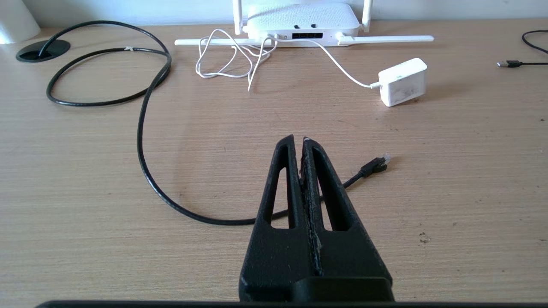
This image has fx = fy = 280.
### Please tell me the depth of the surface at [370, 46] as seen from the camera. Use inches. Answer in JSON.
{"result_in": 19.0}

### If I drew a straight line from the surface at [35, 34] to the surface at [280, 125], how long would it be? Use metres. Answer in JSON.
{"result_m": 0.586}

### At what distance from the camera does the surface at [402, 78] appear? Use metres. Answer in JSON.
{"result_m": 0.368}

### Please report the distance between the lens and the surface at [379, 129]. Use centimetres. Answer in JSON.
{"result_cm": 35.6}

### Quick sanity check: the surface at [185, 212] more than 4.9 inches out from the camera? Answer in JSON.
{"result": true}

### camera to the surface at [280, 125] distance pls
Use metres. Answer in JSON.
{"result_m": 0.362}

